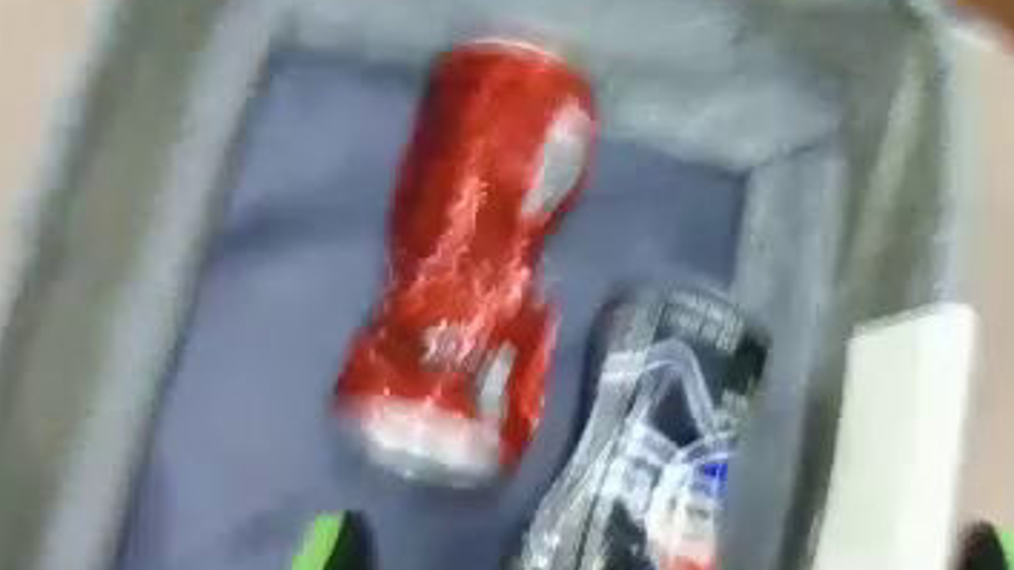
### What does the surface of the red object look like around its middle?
Crumpled and dented

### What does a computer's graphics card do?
It processes and produces the images shown on the screen.

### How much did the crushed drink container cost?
Can't tell from the photo.

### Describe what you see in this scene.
A crumpled red can lies in a grey fabric-like bin with a bluish-grey bottom. Beside it is a shiny dark and clear item with white markings, partly cut off by the bottom of the photo. Green and black gripper tips show at the lower edge, and a white object stands at the right.

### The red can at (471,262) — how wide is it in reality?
Roughly 1.7 inches.

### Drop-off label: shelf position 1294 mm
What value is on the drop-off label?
1294 mm

